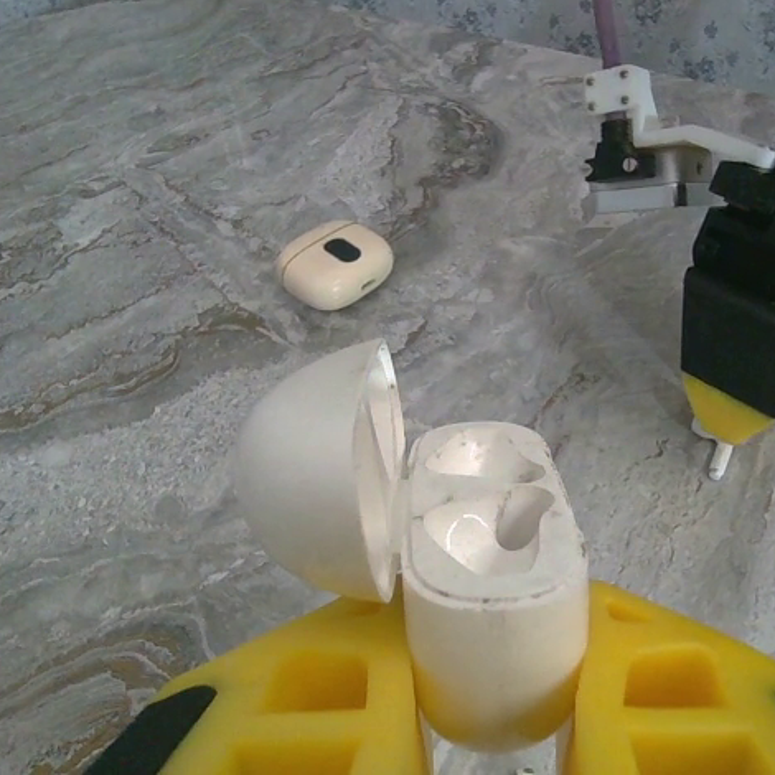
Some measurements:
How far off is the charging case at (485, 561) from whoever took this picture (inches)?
2.6 in
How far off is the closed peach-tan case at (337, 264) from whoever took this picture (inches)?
12.0 in
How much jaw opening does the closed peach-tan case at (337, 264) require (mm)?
54 mm
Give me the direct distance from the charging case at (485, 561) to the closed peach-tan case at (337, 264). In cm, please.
25.7 cm
